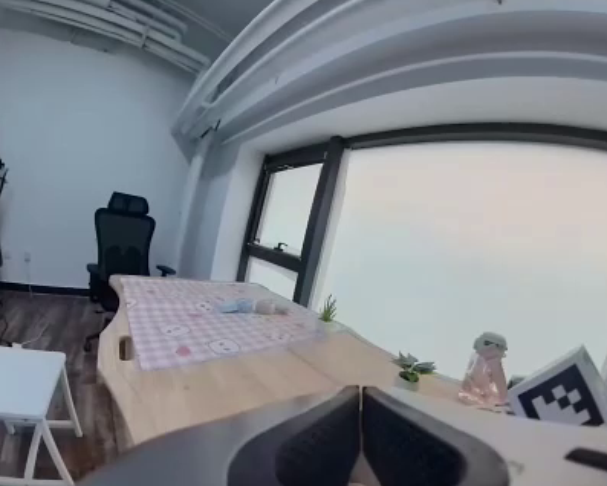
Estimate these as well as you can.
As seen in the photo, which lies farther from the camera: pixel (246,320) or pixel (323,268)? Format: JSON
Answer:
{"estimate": "pixel (323,268)"}
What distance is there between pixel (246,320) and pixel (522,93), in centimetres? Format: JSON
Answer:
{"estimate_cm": 132.6}
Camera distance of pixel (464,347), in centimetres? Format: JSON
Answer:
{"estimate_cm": 78.9}
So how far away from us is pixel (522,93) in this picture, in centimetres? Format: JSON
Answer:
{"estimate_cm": 55.7}
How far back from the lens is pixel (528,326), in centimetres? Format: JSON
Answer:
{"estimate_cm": 60.3}
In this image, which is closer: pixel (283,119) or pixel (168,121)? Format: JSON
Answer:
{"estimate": "pixel (283,119)"}
